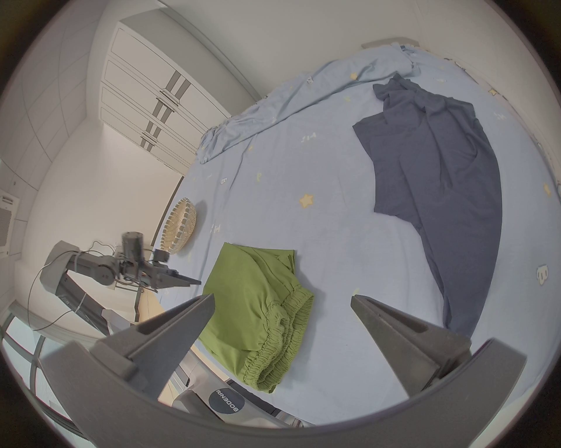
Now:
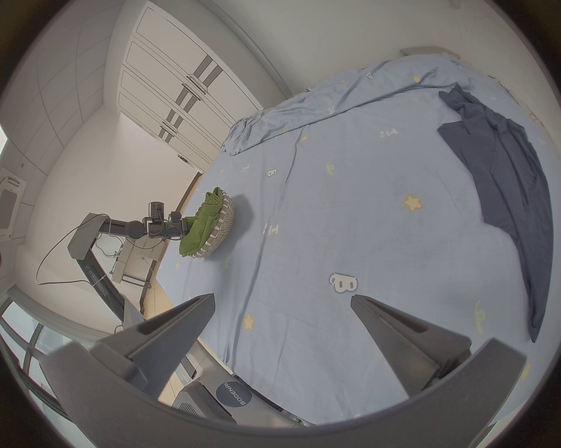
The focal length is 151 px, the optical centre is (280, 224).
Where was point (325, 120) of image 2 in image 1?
[269, 129]
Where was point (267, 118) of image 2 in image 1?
[228, 128]
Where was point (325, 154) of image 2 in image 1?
[259, 163]
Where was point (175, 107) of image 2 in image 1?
[153, 118]
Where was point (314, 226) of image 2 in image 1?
[240, 225]
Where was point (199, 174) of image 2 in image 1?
[182, 177]
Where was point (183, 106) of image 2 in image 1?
[160, 117]
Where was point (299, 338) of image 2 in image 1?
hidden
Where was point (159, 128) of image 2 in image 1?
[140, 139]
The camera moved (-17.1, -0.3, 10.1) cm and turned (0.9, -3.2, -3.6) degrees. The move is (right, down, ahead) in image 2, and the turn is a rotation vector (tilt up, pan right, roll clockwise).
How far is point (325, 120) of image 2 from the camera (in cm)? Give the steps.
Same point in image 1: (269, 129)
Lens distortion: too large to triangulate
Depth ~ 52.7 cm
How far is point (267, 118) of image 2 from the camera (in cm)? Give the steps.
Same point in image 1: (228, 128)
Lens distortion: too large to triangulate
Depth ~ 78.3 cm
